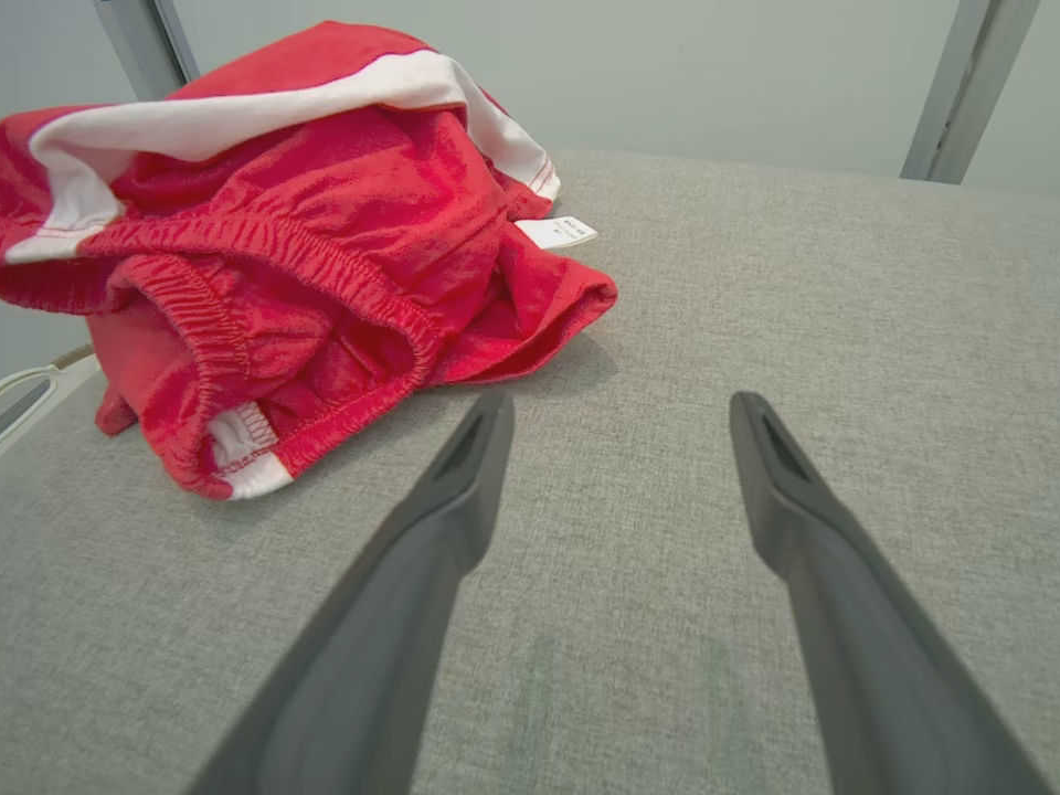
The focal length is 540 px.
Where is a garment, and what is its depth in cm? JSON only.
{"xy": [285, 254], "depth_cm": 17.2}
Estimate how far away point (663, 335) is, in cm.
24.1
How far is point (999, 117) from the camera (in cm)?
60.7
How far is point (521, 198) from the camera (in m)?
0.304
